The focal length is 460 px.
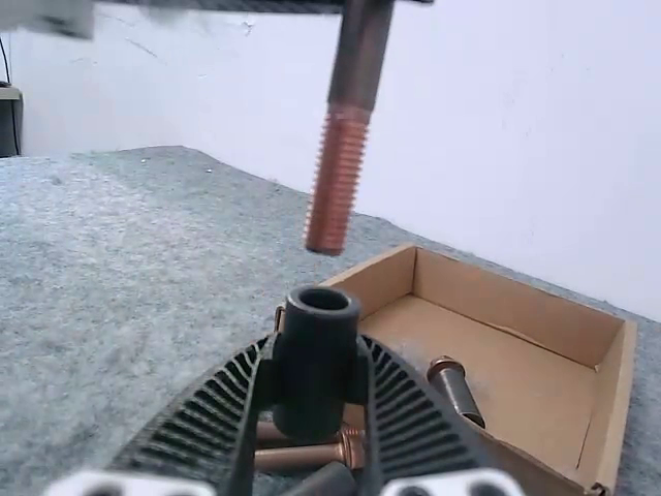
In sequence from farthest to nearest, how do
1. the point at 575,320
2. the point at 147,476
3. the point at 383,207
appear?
the point at 383,207
the point at 575,320
the point at 147,476

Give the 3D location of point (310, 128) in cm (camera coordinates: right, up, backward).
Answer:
(-3.5, 13.8, -53.7)

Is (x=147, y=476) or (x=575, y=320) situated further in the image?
(x=575, y=320)

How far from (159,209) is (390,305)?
0.815 ft

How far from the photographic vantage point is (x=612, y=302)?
0.405m

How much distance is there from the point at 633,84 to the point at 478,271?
20.0 cm

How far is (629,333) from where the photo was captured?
0.261 m

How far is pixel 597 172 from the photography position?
38.7 centimetres

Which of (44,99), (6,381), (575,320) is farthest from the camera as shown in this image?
(44,99)

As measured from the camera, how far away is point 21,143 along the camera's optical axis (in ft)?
3.075

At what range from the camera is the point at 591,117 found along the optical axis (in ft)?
1.249

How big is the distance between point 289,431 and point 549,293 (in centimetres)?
22.9

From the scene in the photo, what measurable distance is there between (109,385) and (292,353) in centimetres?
15.8

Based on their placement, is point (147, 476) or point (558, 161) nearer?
point (147, 476)

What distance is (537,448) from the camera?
0.733 feet

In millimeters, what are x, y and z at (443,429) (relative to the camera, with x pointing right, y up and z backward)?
(19, -34, -87)

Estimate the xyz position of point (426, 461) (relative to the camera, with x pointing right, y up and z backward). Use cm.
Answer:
(1.4, -3.6, -8.0)

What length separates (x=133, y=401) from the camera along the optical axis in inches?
8.65

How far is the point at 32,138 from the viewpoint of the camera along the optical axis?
90.6cm

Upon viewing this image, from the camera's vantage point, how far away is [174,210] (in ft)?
1.461

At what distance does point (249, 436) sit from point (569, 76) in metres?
0.397

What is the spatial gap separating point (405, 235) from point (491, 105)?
14.5 cm
